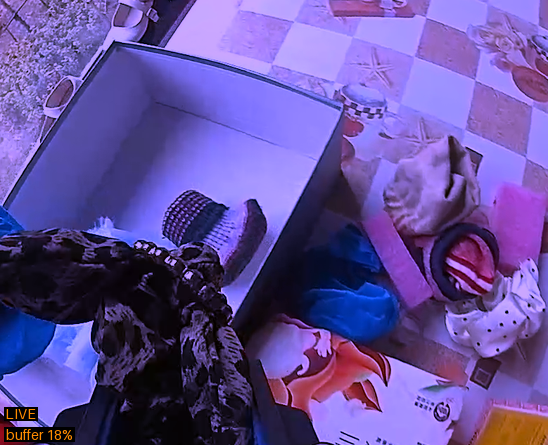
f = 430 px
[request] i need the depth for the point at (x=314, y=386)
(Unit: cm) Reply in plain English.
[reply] Relative to the camera, the point at (x=314, y=386) sits at a depth of 25.4cm.
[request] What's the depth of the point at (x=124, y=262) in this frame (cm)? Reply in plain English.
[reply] The picture puts the point at (x=124, y=262) at a depth of 10.1cm.
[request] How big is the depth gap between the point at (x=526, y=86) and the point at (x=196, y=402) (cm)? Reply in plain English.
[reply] The camera's distance to the point at (x=526, y=86) is greater than its distance to the point at (x=196, y=402) by 28.6cm.
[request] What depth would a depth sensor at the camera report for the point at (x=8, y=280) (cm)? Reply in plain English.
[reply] In this image, the depth of the point at (x=8, y=280) is roughly 9.6cm.
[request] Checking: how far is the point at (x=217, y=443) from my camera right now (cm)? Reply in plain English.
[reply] The depth at the point at (x=217, y=443) is 8.6cm.
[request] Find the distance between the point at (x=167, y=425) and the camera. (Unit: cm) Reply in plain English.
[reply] The depth at the point at (x=167, y=425) is 9.1cm.
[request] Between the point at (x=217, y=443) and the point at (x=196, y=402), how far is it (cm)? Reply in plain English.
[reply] The real-world distance between the point at (x=196, y=402) and the point at (x=217, y=443) is approximately 1.1cm.
